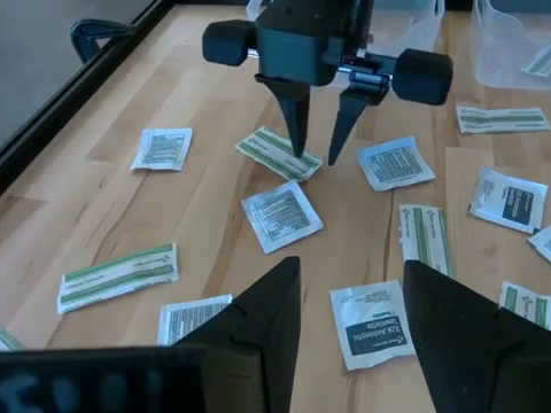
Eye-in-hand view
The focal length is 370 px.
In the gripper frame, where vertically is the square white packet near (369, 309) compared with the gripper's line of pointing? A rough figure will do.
10 cm down
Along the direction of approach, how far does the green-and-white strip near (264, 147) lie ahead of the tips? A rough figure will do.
27 cm
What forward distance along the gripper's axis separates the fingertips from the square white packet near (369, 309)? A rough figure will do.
12 cm
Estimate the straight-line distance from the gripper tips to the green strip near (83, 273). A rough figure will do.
27 cm
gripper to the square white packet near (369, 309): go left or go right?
Right
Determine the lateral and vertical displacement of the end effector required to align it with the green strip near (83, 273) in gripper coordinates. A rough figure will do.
20 cm left and 9 cm down
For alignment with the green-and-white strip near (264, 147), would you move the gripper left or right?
Left
